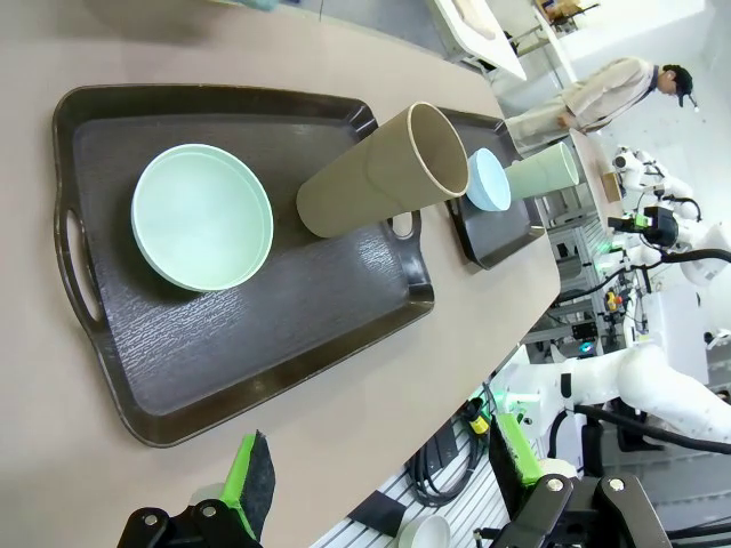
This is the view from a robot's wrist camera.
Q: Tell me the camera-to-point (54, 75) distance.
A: about 9.7 in
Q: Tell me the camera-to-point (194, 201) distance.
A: about 12.7 in
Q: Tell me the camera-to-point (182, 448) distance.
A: about 11.7 in
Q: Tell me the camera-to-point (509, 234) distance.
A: about 32.8 in
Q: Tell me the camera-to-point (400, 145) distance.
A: about 12.8 in
